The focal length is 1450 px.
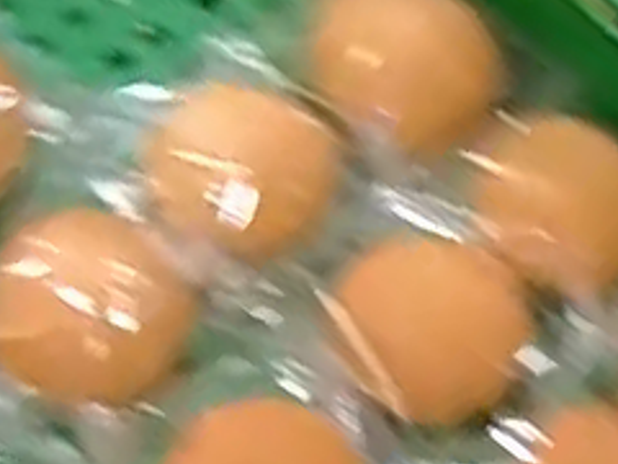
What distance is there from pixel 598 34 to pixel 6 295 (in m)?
0.266

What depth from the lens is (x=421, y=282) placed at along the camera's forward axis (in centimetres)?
61.8

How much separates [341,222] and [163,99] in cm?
8.9

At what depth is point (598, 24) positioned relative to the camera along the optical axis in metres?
0.612

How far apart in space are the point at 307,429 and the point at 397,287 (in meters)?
0.098

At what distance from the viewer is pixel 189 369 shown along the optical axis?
0.560m

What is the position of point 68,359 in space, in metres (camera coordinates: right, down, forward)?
(-0.091, 0.048, 0.546)

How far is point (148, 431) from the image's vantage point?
1.789 feet

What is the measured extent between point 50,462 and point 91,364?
0.040 metres

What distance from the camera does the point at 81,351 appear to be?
0.546 metres

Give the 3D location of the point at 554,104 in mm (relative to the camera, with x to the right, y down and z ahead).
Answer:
(108, -56, 637)

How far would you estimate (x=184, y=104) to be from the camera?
594mm

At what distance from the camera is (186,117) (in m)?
0.591

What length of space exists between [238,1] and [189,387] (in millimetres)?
232

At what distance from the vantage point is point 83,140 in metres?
0.592

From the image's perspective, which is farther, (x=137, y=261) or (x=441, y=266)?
(x=441, y=266)

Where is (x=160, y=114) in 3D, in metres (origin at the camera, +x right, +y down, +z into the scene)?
(-0.061, -0.048, 0.593)

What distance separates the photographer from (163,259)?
1.831 feet

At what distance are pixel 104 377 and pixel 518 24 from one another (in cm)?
23.6
